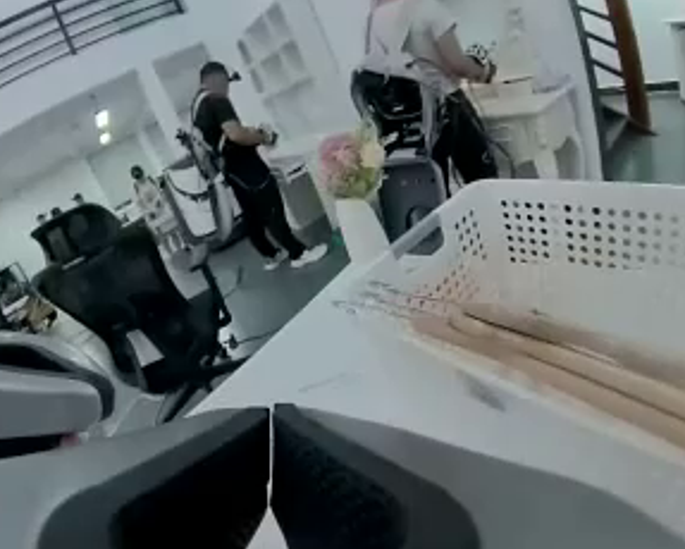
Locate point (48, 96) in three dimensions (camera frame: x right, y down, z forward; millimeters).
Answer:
(-3301, -2003, 2965)

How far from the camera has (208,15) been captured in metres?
3.260

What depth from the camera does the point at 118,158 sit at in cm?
390.2

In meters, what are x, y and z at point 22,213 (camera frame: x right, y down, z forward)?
(-3.923, -0.675, 3.361)

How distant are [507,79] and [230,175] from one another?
1774 mm

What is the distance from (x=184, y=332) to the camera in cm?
135.3

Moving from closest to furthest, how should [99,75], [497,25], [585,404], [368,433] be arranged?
[368,433], [585,404], [497,25], [99,75]

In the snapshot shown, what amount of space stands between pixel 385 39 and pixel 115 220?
3.827 ft

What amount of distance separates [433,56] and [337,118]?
5.231 feet

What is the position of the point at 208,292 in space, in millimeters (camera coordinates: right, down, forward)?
(-608, 91, 1587)

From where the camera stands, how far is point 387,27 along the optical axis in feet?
3.753

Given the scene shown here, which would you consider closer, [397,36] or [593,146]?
[397,36]

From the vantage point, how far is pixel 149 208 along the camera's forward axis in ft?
12.809

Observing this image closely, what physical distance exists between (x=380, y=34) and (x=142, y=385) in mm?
1657

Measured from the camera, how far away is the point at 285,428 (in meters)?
0.100

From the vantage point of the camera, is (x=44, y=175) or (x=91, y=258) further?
(x=44, y=175)

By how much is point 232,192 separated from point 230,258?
1.084 m

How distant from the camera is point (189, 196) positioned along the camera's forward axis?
136.37 inches

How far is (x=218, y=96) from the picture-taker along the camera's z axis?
2107mm

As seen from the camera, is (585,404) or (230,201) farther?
(230,201)

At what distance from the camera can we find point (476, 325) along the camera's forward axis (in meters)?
0.261

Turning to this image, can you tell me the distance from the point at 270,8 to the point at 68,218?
2.360 metres

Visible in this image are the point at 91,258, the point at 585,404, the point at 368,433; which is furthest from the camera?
the point at 91,258
